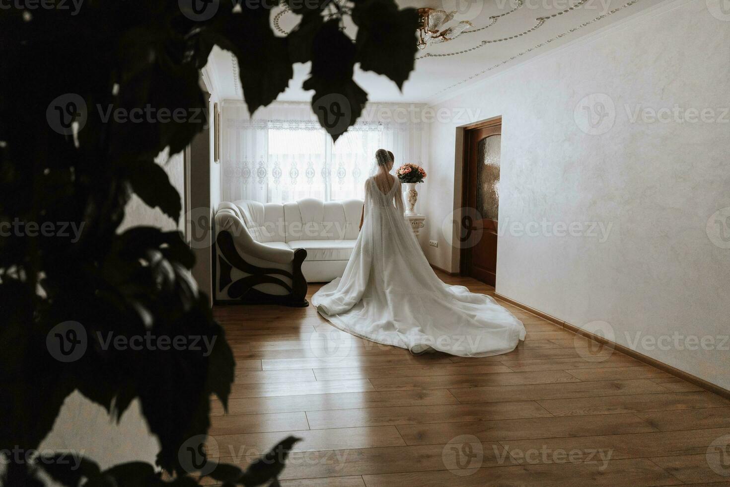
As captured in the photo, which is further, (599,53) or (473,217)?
(473,217)

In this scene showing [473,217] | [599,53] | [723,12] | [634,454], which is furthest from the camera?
[473,217]

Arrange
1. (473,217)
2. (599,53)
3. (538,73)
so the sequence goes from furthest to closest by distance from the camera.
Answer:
1. (473,217)
2. (538,73)
3. (599,53)

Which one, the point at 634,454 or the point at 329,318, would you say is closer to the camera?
the point at 634,454

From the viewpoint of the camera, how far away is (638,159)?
12.0 feet

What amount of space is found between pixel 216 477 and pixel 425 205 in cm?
760

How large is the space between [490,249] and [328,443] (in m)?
4.39

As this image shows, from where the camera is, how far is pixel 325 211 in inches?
291

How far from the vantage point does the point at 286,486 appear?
2.01 metres

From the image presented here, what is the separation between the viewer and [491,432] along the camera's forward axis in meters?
2.50

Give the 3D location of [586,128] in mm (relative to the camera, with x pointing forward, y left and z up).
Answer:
(4148, -1790, 928)

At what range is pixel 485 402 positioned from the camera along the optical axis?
113 inches

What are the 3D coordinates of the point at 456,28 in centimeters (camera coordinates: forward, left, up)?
(387, -69, 162)

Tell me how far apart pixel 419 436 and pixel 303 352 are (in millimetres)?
1467

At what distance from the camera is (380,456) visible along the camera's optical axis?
7.43 ft

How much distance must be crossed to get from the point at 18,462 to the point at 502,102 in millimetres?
5675

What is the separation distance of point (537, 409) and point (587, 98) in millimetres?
2619

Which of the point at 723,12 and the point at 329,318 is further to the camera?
the point at 329,318

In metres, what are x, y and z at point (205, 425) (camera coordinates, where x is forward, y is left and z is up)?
(0.42, 0.13, -0.15)

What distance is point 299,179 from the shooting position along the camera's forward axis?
7.69 meters

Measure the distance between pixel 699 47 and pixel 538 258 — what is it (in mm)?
2237

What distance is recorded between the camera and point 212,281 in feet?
17.2

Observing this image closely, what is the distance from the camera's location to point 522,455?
229 cm
